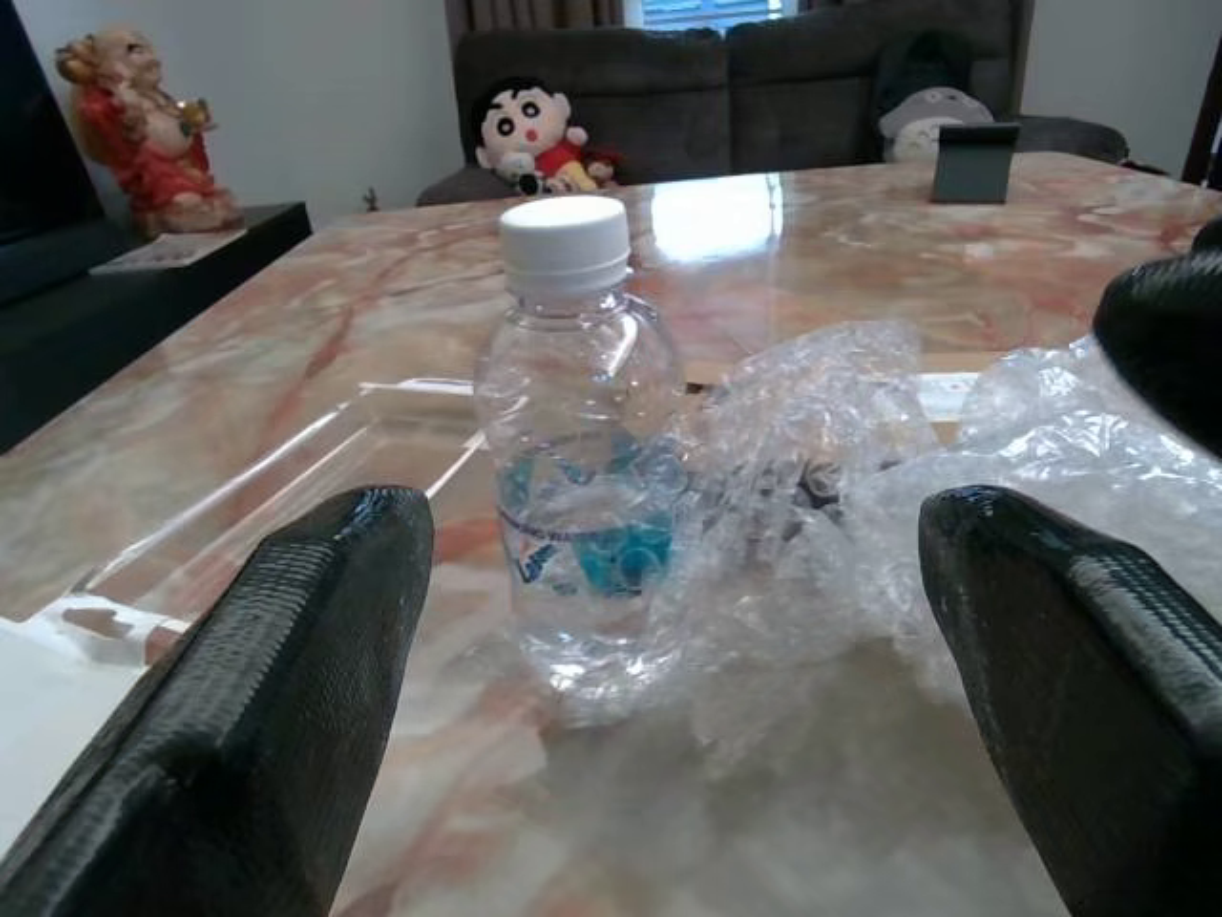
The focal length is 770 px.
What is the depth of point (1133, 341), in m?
0.104
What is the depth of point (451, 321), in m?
0.544
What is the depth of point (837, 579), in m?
0.200
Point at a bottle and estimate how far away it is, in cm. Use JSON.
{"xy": [579, 377], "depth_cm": 18.3}
